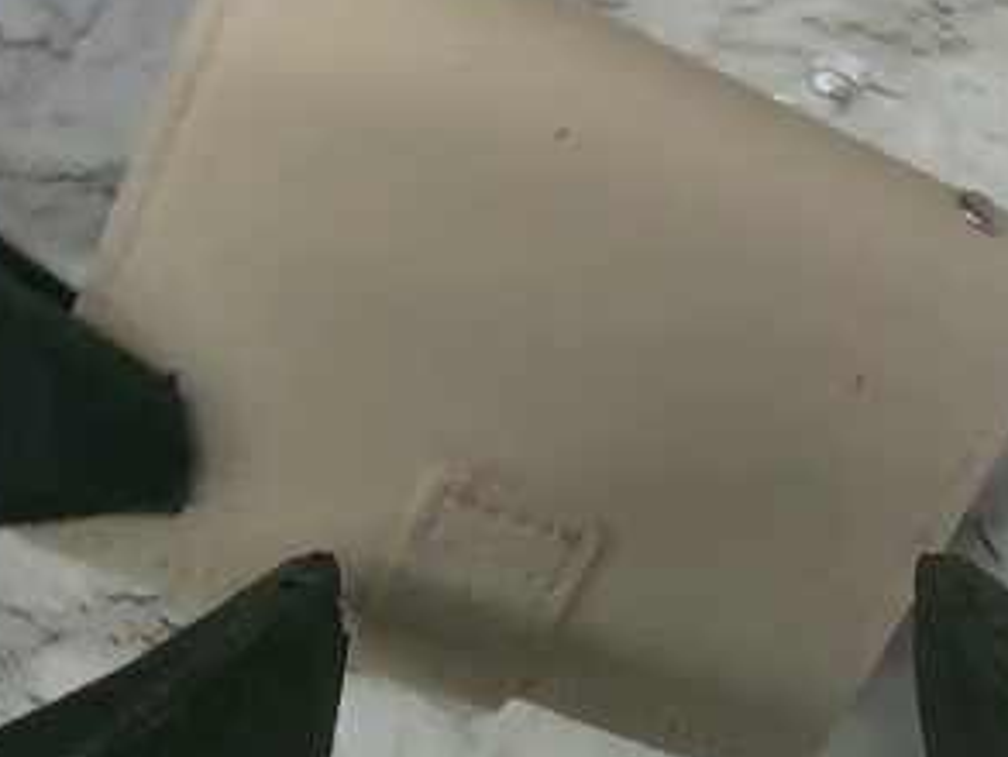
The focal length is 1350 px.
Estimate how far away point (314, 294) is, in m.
0.143
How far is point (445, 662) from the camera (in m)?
0.157
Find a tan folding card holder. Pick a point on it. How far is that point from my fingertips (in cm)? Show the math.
Where the fingertips would meet: pixel (621, 589), depth ≈ 14.9 cm
Tan folding card holder: pixel (620, 366), depth ≈ 14.6 cm
Ahead = object depth − fingertip depth = 14.6 − 14.9 = -0.3 cm
Right of the fingertips ≈ 0.0 cm
Down from the fingertips ≈ -2.4 cm
Total distance = √(ahead² + right² + down²) = √((-0.3)² + 0.0² + (-2.4)²) = 2.4 cm
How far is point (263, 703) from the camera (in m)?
0.121
